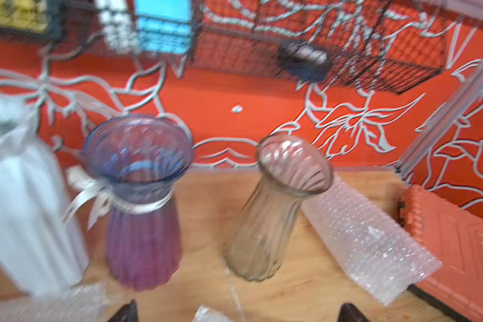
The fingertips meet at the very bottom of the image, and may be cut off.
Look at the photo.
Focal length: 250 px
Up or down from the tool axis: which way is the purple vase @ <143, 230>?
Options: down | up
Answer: down
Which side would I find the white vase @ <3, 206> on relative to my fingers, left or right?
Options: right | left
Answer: left
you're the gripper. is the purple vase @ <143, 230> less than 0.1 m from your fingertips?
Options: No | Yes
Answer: No
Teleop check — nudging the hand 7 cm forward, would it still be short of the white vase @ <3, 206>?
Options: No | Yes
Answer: Yes
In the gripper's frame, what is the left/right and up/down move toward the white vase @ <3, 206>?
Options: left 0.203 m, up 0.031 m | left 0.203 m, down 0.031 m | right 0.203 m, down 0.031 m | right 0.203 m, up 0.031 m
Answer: left 0.203 m, down 0.031 m
